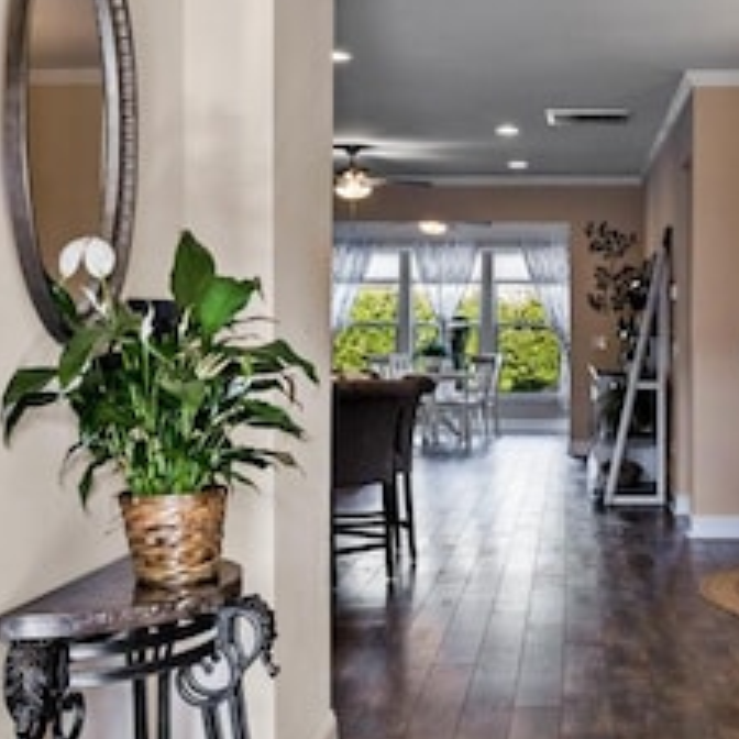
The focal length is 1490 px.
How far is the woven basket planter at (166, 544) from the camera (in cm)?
247.1
